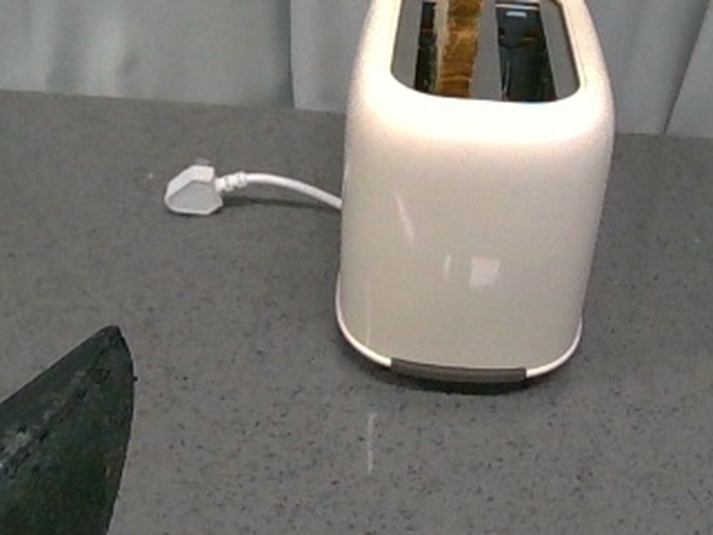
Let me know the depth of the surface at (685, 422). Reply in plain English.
The surface at (685, 422) appears at a camera distance of 18.2 in.

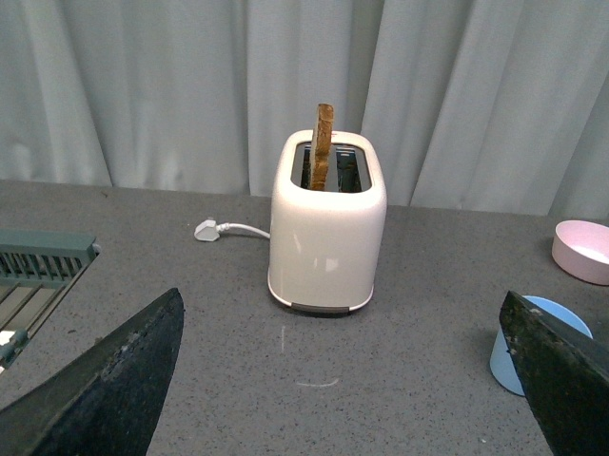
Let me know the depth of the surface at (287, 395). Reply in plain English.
The surface at (287, 395) appears at a camera distance of 15.0 in.

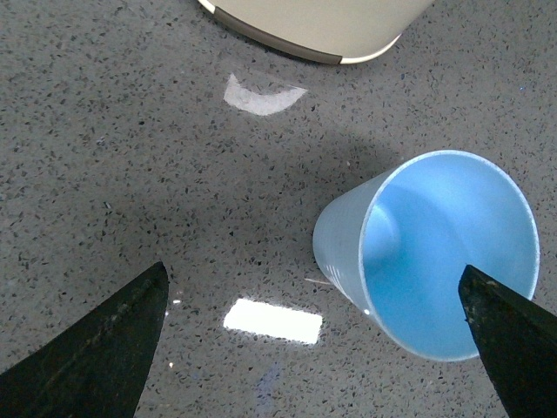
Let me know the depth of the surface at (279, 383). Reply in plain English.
The surface at (279, 383) appears at a camera distance of 7.6 in.

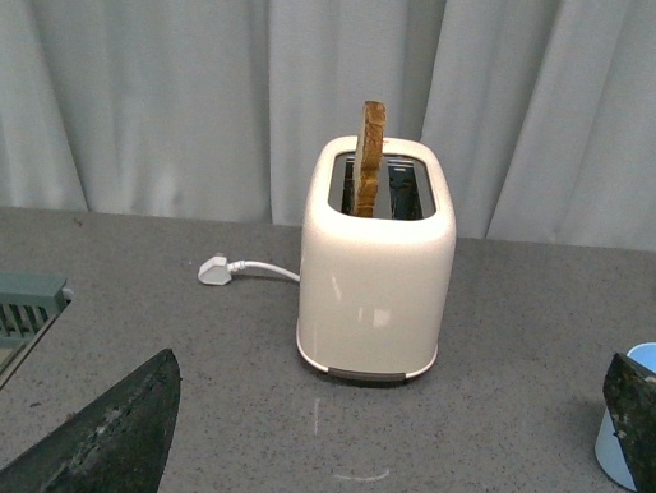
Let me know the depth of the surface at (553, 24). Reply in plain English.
The surface at (553, 24) appears at a camera distance of 22.2 in.

